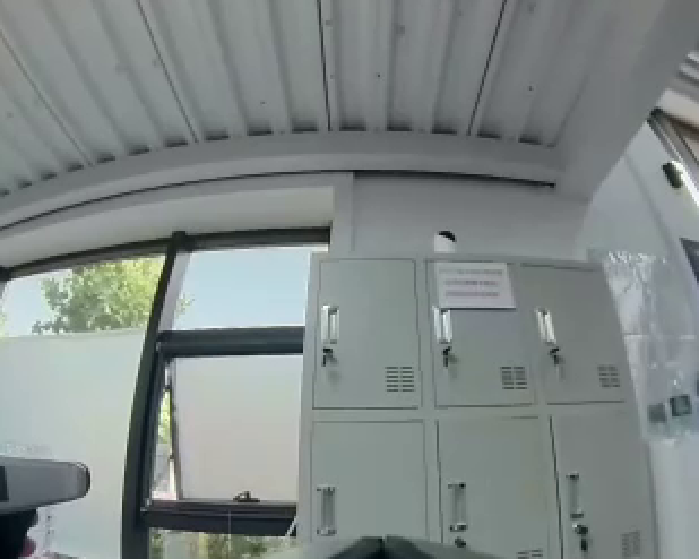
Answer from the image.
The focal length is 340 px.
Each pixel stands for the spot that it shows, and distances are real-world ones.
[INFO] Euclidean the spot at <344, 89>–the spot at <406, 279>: 1.15 meters.
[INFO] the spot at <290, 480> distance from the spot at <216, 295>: 0.98 meters.
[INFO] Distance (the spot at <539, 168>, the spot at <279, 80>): 1.31 meters.
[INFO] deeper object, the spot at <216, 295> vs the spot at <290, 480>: The spot at <216, 295>.
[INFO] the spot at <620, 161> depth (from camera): 1.84 meters.
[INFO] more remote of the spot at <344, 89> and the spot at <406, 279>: The spot at <344, 89>.
